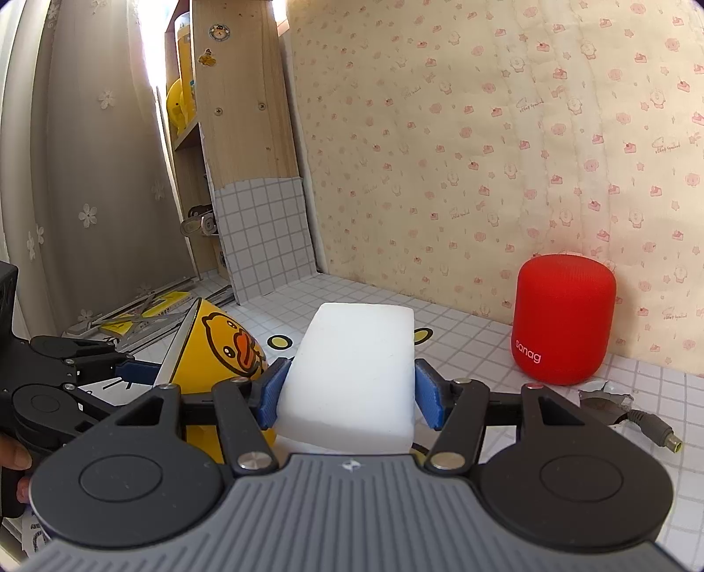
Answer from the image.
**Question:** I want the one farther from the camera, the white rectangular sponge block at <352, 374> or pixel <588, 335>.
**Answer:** Pixel <588, 335> is the farther one.

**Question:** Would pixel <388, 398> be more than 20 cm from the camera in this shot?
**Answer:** no

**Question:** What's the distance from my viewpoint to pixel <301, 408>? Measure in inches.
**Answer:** About 4.5 in.

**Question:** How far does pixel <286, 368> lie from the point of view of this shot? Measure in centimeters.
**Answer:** Approximately 12.6 cm.

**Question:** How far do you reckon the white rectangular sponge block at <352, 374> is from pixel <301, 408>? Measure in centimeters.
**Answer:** It comes to 2.4 cm.

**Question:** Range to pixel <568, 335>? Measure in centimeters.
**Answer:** Around 17.7 cm.

